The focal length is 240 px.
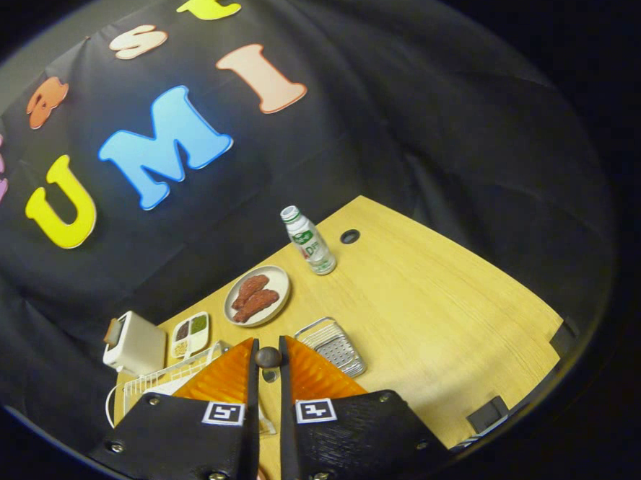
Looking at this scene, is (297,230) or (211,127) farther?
(211,127)

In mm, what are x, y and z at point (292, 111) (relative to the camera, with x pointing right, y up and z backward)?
(-63, 451, -620)

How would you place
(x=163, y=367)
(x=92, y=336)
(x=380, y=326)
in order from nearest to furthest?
(x=380, y=326) → (x=163, y=367) → (x=92, y=336)

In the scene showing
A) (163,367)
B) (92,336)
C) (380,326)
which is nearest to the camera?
(380,326)

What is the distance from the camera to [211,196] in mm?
639

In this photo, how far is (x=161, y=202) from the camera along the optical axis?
579 mm

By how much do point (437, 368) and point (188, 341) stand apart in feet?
1.955

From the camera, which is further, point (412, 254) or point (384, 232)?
point (384, 232)

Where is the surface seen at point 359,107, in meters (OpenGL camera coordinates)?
(0.154, 0.492, -0.658)

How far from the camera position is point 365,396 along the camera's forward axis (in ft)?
0.231

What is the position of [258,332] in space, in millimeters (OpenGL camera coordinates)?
(-132, -239, -479)

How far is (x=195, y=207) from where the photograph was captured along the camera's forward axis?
631 mm

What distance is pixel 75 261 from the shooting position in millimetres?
479

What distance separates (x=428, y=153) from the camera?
2.190ft

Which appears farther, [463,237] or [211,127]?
[463,237]

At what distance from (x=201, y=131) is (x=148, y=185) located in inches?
9.53

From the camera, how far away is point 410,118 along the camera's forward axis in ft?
1.992

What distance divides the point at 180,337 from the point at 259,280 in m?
0.312

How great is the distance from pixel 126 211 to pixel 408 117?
3.058 ft

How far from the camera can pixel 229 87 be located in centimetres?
51.5

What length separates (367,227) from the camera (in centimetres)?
64.0

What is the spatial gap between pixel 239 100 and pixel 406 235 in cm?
61.8

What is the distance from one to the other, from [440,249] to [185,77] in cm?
84.0
